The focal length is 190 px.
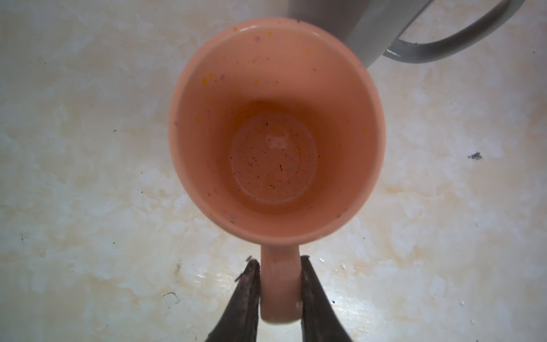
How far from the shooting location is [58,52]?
17.3 cm

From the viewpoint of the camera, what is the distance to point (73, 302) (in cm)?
17.0

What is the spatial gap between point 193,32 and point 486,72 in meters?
0.277

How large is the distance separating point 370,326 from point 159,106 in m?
0.268

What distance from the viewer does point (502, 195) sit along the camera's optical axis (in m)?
0.177

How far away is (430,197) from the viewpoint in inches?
6.94

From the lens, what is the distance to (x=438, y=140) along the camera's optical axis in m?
0.177

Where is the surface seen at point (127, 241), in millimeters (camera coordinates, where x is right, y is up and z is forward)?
(-134, -66, 171)

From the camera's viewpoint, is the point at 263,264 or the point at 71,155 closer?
the point at 263,264

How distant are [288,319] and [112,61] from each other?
23.3 cm

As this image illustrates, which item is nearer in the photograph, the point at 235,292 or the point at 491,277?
the point at 235,292

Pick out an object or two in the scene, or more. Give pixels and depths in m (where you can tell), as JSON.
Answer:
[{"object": "mug", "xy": [275, 133]}, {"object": "table", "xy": [89, 148], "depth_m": 0.172}]

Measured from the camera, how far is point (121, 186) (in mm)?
172

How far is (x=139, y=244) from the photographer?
0.171 metres

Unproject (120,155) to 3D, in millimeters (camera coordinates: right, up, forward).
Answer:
(-141, 6, 172)

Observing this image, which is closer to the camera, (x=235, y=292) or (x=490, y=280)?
(x=235, y=292)

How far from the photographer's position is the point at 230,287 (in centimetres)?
17.2

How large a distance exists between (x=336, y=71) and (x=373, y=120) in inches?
0.95
